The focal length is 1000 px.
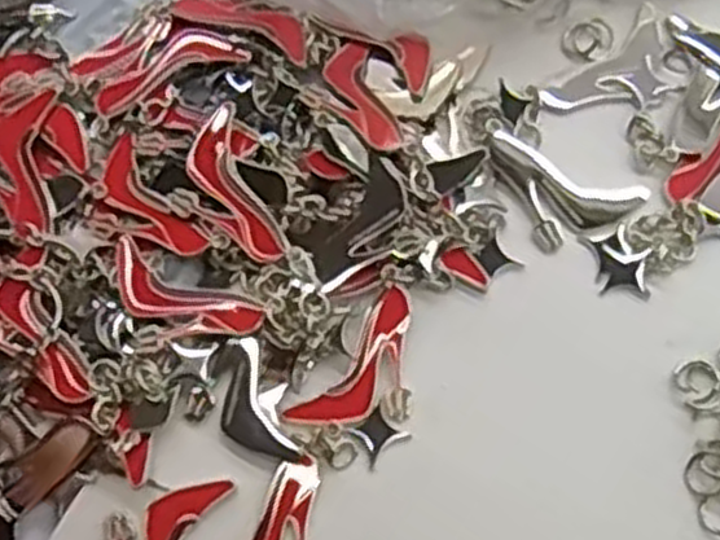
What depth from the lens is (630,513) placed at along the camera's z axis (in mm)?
259

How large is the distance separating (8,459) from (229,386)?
0.06 metres

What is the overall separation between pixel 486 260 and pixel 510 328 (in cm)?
2.0

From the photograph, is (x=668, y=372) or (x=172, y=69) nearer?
(x=668, y=372)

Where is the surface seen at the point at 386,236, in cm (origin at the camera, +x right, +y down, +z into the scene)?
(0.8, -0.9, 28.0)

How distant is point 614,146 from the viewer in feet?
0.95

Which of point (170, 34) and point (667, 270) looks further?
point (170, 34)

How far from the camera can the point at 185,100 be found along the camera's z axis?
0.30m

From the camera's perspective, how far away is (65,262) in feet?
0.93

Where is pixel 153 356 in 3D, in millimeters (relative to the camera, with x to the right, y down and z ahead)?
(-56, 23, 273)

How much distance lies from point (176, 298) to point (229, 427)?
39 mm

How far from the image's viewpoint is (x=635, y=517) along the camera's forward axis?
259mm

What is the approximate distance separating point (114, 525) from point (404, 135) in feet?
0.43

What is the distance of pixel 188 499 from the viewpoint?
0.26m

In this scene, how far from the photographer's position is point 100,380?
273 millimetres

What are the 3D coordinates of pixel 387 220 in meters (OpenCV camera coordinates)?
(0.008, -0.014, 0.280)

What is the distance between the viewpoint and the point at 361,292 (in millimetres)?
277

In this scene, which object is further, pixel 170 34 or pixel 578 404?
pixel 170 34

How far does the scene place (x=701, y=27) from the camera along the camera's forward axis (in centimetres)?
30.1

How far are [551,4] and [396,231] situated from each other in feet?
0.30

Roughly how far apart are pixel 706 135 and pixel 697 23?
0.04 metres
